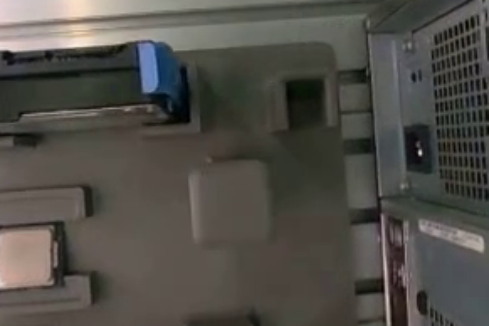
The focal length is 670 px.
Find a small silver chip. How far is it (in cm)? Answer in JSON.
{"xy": [26, 257], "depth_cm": 35.6}
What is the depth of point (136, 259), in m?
0.37
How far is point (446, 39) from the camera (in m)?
0.30
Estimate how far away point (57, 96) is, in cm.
22.3
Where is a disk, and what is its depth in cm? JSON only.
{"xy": [9, 79], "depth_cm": 22.3}
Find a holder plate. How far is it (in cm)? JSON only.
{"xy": [244, 210], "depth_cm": 23.3}
